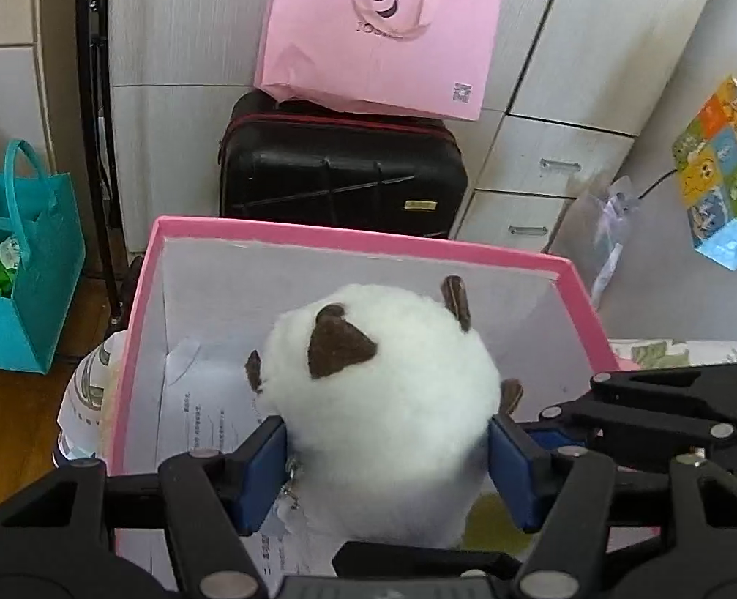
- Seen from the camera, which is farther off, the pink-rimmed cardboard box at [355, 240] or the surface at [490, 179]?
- The surface at [490, 179] lies farther out.
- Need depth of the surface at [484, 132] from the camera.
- Roughly 0.980 metres from the viewpoint.
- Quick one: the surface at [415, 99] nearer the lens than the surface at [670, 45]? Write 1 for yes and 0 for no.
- 1
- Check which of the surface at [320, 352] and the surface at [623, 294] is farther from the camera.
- The surface at [623, 294], I'd say.
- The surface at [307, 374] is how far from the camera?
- 0.142 metres or so.
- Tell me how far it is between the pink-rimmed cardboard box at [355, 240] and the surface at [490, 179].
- Roughly 0.898 metres in a straight line.
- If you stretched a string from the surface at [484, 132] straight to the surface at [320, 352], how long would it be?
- ~0.930 metres
